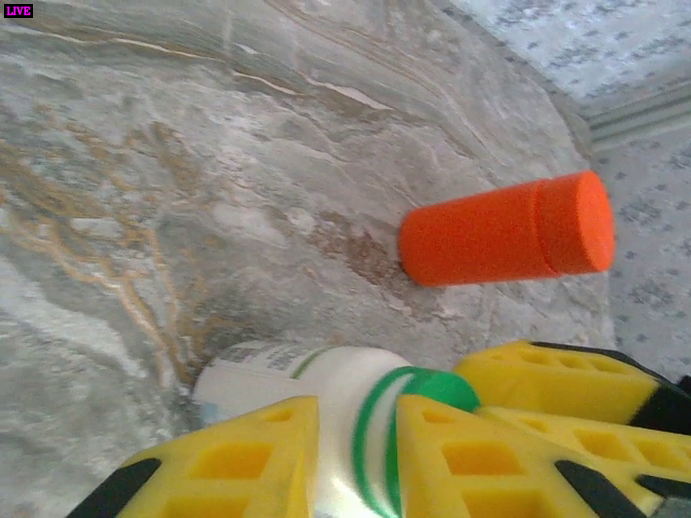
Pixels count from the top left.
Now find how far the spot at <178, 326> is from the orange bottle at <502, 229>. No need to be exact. 6 inches
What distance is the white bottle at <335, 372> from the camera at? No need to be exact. 5 inches
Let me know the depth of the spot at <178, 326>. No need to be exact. 7 inches
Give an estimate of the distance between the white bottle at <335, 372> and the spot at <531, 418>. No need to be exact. 2 inches
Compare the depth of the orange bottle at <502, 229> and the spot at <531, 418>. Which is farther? the orange bottle at <502, 229>
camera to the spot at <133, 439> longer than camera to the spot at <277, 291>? nope
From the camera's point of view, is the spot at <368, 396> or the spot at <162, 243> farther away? the spot at <162, 243>
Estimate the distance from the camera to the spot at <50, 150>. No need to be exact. 6 inches
